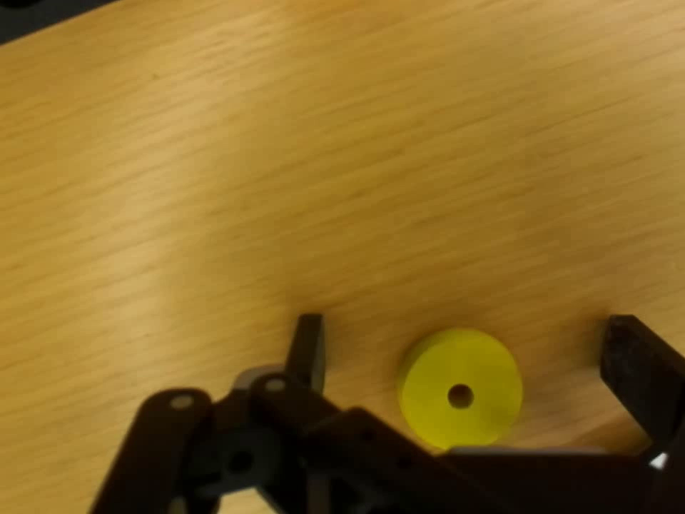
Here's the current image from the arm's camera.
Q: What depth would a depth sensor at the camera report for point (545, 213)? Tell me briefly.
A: Point (545, 213) sits 6.0 inches from the camera.
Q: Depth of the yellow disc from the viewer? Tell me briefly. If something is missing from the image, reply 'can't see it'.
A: From the lens, the yellow disc is about 5.9 inches away.
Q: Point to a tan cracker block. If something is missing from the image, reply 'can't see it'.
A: can't see it
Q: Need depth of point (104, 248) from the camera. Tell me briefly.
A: Point (104, 248) sits 6.3 inches from the camera.
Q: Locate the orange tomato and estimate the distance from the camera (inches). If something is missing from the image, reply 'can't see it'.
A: can't see it
